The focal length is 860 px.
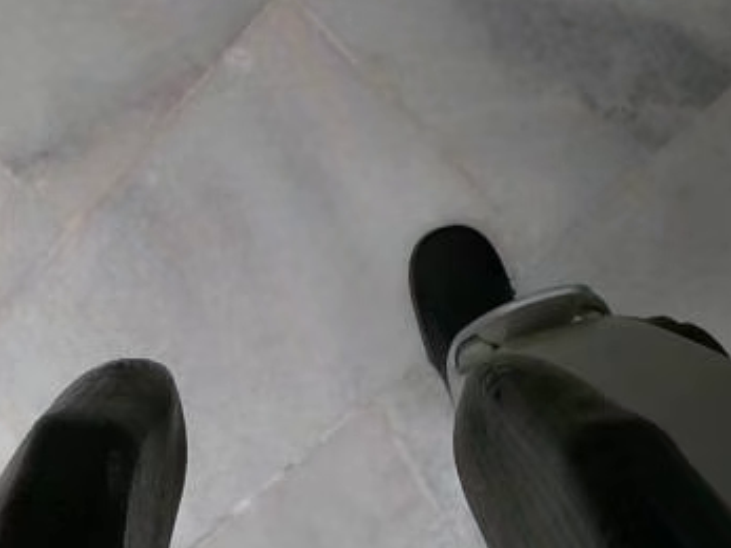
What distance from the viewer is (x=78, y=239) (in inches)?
25.94

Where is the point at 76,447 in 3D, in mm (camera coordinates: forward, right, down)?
(70, -25, 15)

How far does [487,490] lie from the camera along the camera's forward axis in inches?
3.80

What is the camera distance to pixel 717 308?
25.99 inches

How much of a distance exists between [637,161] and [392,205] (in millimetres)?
178

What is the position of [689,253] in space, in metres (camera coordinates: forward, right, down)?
(0.659, 0.233, -0.014)

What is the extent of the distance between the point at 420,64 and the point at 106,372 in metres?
0.590

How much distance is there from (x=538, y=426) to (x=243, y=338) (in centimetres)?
59.2

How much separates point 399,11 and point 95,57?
0.233 meters

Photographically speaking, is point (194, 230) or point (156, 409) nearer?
point (156, 409)

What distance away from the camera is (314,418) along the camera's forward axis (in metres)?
0.665

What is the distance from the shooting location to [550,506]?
7.7cm

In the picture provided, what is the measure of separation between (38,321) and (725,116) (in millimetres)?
537

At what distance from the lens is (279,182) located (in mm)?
657

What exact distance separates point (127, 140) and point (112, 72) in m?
0.053

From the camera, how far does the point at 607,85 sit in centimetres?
65.6

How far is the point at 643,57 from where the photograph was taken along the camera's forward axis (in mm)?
655

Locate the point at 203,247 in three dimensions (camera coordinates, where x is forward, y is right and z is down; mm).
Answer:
(659, -126, -21)

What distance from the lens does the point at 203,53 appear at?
0.654 meters

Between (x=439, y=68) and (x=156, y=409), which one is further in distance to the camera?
(x=439, y=68)
